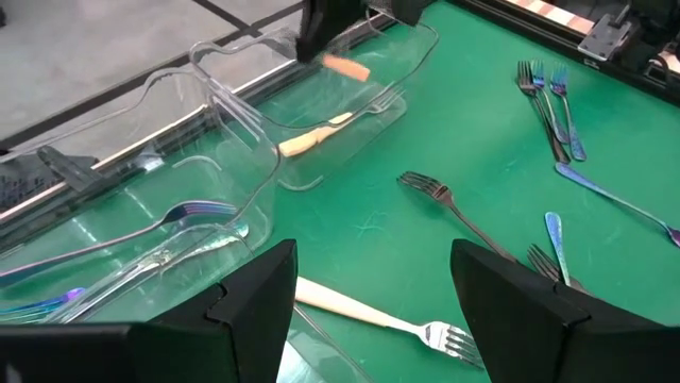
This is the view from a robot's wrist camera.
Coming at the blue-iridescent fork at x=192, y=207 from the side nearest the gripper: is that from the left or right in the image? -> right
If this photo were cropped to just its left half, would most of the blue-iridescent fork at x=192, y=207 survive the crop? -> yes
